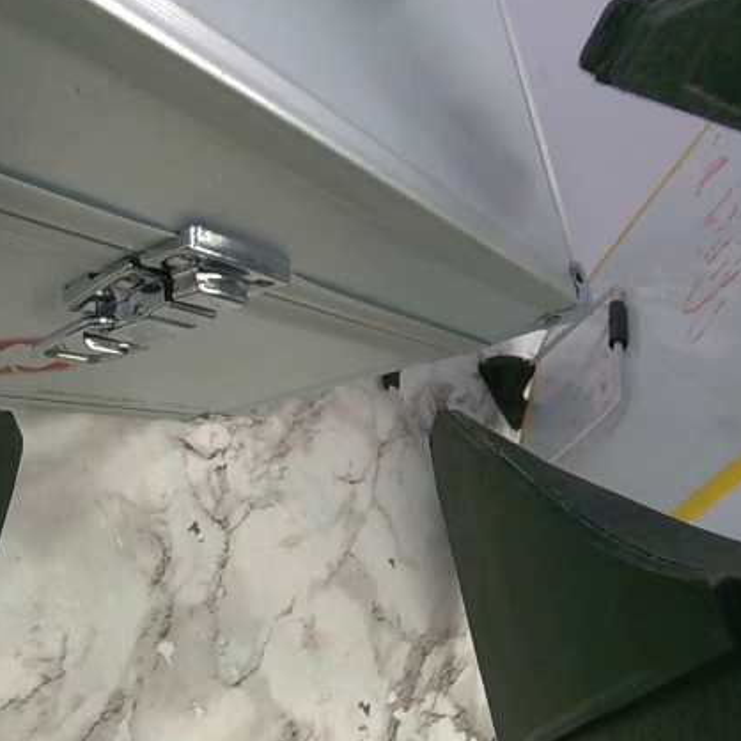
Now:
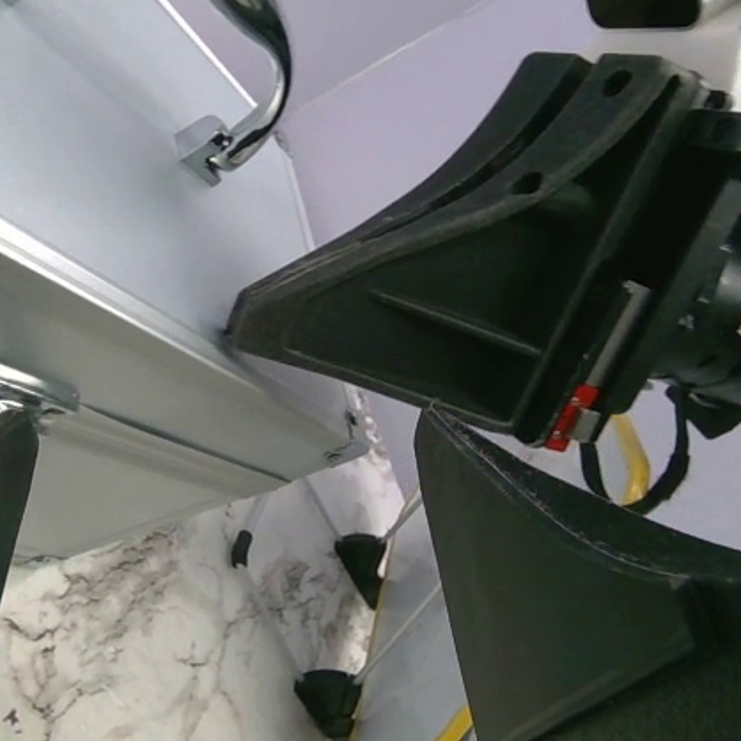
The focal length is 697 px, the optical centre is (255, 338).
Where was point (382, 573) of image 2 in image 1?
[527, 395]
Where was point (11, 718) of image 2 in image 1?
[194, 529]
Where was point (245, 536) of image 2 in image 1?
hidden
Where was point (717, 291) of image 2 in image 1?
out of view
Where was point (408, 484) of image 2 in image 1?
hidden
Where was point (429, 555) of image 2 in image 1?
[588, 379]
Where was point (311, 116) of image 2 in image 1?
out of view
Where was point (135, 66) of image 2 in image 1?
out of view
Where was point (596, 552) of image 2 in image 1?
on the gripper
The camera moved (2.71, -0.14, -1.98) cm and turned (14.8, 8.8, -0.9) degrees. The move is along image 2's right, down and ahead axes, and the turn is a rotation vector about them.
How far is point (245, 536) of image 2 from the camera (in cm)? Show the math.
Match in image 1: hidden, so can't triangulate
Depth by eye ≈ 45.1 cm
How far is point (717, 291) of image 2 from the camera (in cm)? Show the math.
Match in image 1: out of view, so can't triangulate
Depth by eye ≈ 19.1 cm
